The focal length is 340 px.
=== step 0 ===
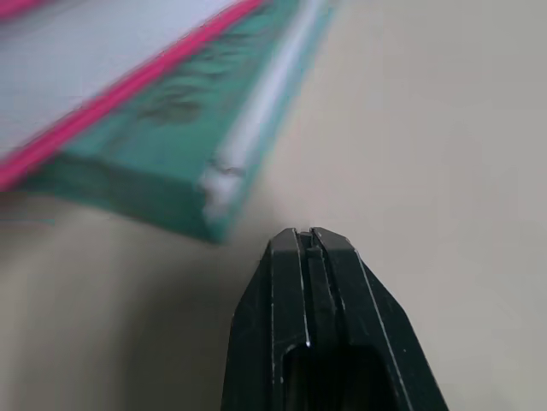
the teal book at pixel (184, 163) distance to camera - 3.2 inches
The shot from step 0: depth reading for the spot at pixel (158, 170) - 3.2 inches
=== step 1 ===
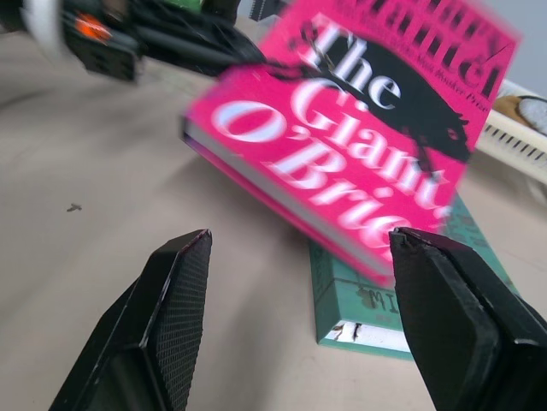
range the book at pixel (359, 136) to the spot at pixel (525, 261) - 11.4 inches
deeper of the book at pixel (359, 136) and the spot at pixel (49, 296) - The book at pixel (359, 136)
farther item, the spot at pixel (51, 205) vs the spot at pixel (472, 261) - The spot at pixel (51, 205)
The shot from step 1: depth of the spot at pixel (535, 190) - 20.4 inches
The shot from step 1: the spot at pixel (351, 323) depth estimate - 7.7 inches
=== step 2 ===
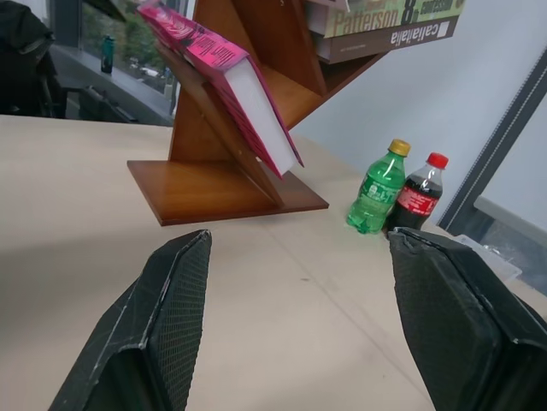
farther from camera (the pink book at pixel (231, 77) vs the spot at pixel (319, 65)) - The spot at pixel (319, 65)
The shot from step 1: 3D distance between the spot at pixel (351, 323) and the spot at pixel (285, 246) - 3.2 inches
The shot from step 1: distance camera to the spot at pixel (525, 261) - 14.1 inches
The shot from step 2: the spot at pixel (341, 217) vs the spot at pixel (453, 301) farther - The spot at pixel (341, 217)
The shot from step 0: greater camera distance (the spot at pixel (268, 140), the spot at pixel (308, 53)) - The spot at pixel (308, 53)
